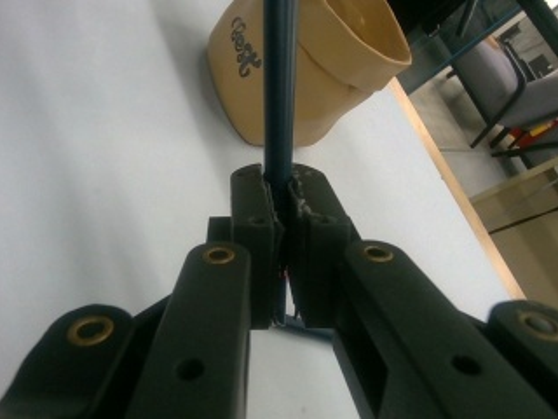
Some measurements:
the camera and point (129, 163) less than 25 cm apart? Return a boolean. true
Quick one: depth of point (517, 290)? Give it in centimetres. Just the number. 41.6
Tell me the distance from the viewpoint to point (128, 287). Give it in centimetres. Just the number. 12.5
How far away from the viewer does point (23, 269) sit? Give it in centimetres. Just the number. 10.7
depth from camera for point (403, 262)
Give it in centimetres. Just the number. 7.3
